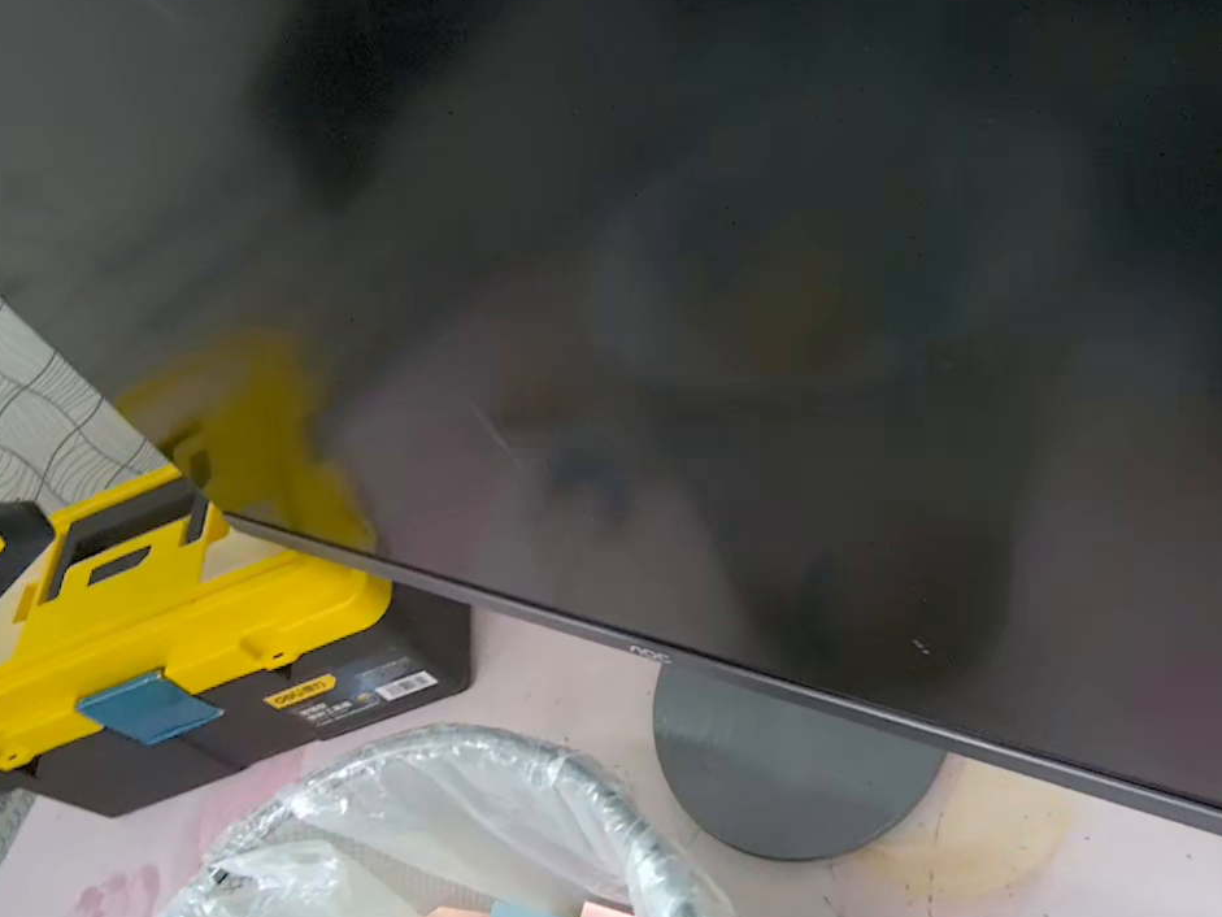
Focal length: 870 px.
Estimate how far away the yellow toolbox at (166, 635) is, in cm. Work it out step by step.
Real size ~ 21.3 cm
Opposite edges: (114, 490), (218, 777)
Size in the image = sqrt((218 - 114)**2 + (777 - 490)**2) = 305 px
Distance from the camera = focal length * real size / size in the image = 870 * 21.3 / 305 = 60.8 cm
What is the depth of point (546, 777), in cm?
29.1
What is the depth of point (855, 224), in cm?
18.0
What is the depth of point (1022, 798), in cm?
49.7
